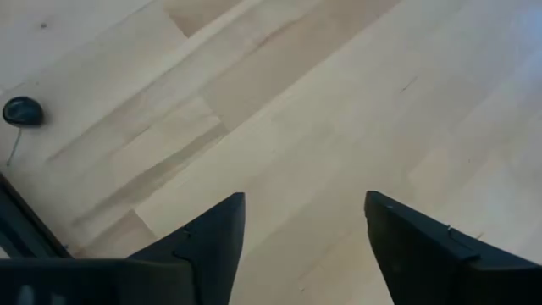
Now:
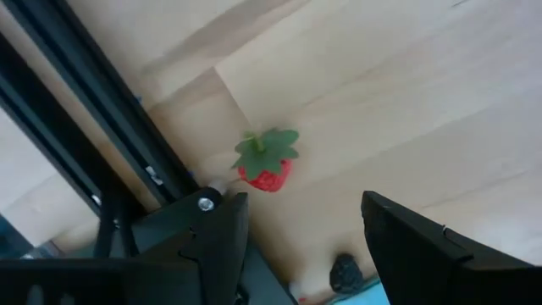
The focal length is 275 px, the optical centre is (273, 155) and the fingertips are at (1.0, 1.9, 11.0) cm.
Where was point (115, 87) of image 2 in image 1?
[47, 239]
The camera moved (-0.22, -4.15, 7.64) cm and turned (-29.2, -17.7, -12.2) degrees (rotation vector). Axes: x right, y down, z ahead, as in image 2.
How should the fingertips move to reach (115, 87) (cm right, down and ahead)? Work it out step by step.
Same point in image 1: (47, 239)
Lens distortion: small
With the camera's turn undone = (47, 239) rotated by (29.2, 17.7, 12.2) degrees = (165, 59)
Parallax in x = 165 - 115 = 50 px
Pixels from centre = 165 - 273 = -108 px
Depth = (focal length · move right - pixels from centre · move ahead) / parallax = (275 · (-0.22) - (-108) · 7.64) / 50 = (-60.5 - (-825.12)) / 50 = 764.62 / 50 = 15.3 cm
Right of the camera = (x - centre x) · depth / focal length = (115 - 273) · 15.3 / 275 = -8.8 cm
Down from the camera = (y - centre y) · depth / focal length = (87 - 155) · 15.3 / 275 = -3.8 cm
Offset = (right, down, depth) - fingertips = (-8.8, -3.8, 15.3) - (1.0, 1.9, 11.0) = (-9.8, -5.7, 4.3) cm
Would the fingertips close on that exact spot? no
